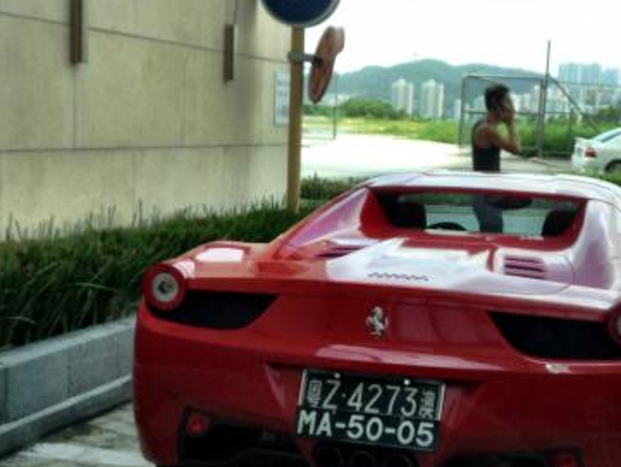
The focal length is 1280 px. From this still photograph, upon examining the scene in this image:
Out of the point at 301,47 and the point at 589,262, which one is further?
the point at 301,47

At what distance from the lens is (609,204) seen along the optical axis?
5239mm

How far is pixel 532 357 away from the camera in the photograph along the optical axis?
4062mm

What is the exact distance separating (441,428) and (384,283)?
52 centimetres

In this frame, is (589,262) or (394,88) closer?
(589,262)

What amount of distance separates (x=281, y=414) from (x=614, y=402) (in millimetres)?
1058

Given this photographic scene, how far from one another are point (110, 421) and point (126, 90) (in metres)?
4.75

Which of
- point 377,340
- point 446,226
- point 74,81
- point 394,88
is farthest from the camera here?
point 394,88

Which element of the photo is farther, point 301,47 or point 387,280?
point 301,47

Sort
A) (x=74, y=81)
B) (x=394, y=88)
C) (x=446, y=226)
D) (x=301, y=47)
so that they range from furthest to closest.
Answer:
(x=394, y=88)
(x=301, y=47)
(x=74, y=81)
(x=446, y=226)

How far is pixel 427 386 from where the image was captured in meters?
4.06

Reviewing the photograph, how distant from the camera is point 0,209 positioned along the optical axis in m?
8.65

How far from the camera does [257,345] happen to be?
13.9 ft

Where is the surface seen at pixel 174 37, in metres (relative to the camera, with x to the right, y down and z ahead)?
(-1.18, -1.71, 11.20)

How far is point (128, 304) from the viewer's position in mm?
6990

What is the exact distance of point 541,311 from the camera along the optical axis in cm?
408

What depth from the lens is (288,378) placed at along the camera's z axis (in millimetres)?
4203

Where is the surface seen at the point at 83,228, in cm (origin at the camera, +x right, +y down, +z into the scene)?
(-167, -4, 941)

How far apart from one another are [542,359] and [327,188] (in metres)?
13.0

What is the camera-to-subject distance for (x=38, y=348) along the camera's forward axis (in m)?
5.84

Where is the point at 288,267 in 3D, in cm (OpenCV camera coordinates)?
(-8, 12, 451)

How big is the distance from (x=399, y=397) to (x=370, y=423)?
12 centimetres

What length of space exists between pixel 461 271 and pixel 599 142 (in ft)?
87.4
